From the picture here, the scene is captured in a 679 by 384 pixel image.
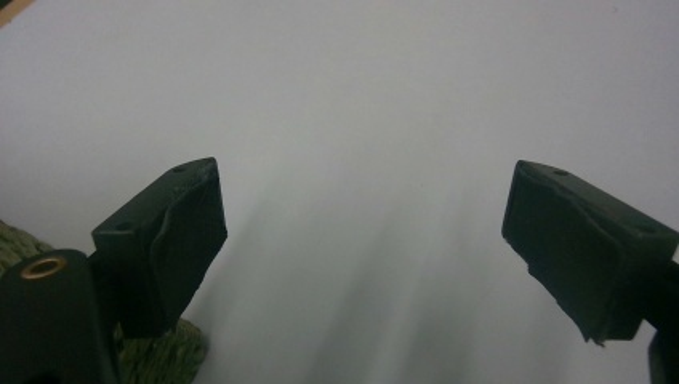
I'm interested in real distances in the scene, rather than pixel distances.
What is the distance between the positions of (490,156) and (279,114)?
0.375 feet

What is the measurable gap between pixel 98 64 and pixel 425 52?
0.784ft

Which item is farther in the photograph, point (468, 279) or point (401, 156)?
point (401, 156)

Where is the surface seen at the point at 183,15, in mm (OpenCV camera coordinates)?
(-124, -141, 274)

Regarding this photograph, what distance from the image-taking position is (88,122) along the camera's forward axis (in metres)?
0.226

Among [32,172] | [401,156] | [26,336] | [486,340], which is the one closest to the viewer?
[26,336]

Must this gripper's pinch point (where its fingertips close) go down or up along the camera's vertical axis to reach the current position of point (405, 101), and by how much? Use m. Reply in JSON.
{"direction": "up", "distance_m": 0.044}

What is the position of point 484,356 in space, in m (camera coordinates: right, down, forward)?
(0.051, 0.058, 0.123)

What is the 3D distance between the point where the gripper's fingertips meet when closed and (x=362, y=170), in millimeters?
62

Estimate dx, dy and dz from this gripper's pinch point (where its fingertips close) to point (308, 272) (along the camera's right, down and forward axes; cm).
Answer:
(-1.8, 3.9, 4.1)

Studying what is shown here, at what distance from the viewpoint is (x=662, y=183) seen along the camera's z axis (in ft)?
0.462

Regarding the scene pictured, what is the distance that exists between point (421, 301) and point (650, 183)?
0.107 metres

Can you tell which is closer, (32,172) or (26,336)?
(26,336)

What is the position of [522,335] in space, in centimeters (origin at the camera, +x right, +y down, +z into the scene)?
(6.6, 5.1, 12.4)

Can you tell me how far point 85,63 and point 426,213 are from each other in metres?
0.281

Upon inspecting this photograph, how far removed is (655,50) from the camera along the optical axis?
0.571 ft

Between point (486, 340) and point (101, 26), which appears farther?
point (101, 26)

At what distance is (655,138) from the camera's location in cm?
15.1

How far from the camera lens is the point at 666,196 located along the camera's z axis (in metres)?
0.138

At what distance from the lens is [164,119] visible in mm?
214

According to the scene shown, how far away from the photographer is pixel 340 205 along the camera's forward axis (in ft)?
0.532

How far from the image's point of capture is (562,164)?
15.3cm

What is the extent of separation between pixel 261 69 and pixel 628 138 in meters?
0.198

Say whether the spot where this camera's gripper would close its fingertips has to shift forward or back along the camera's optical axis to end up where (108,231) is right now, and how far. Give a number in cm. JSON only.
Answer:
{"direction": "back", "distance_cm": 4.3}

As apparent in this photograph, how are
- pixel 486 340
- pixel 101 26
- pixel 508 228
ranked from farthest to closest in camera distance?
pixel 101 26 > pixel 486 340 > pixel 508 228

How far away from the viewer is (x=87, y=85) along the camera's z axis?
0.249 metres

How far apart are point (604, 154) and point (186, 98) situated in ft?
0.751
